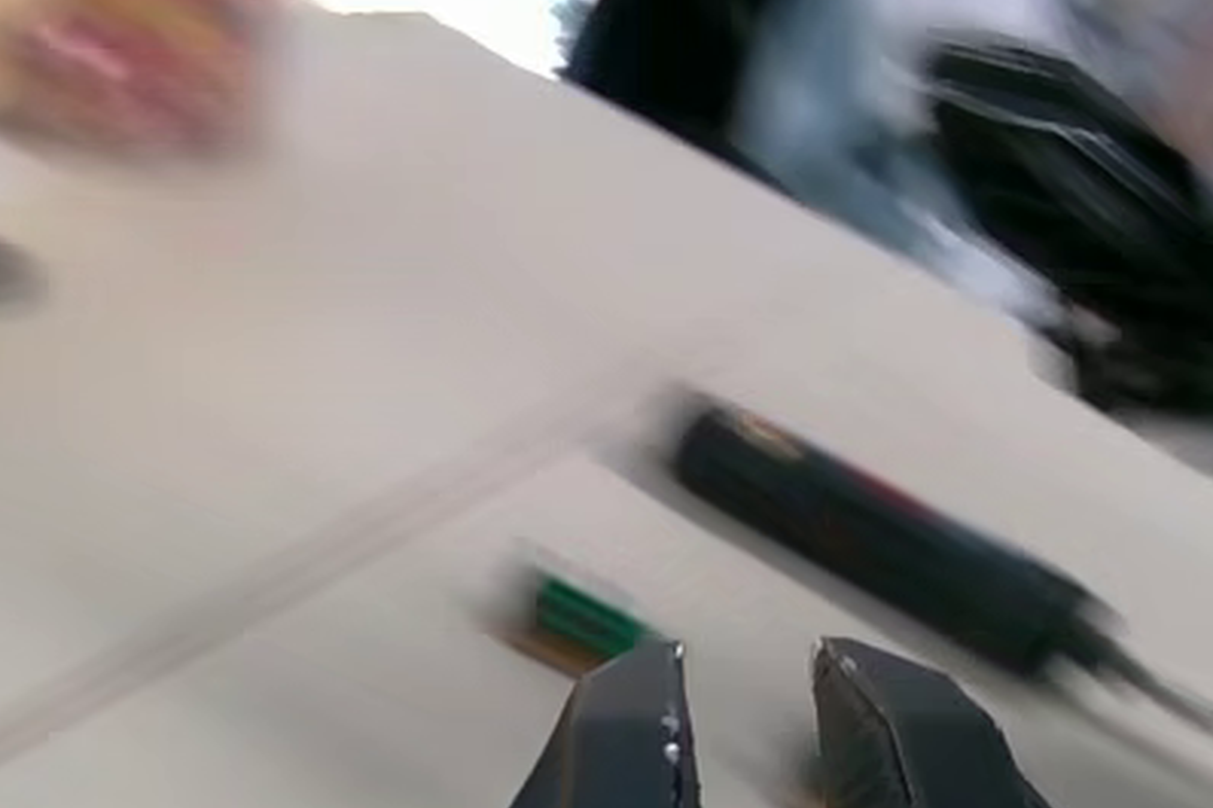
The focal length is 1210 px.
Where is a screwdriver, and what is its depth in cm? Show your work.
Position in the image: (970, 586)
Edge pixels: (952, 642), (1001, 544)
Size in the image = sqrt((1001 - 952)^2 + (642 - 544)^2) = 110 px
True size ≈ 3.7 cm
Distance = focal length * true size / size in the image = 1210 * 3.7 / 110 = 40.7 cm
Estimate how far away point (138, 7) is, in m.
0.460
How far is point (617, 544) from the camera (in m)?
0.395
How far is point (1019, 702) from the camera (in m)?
0.397
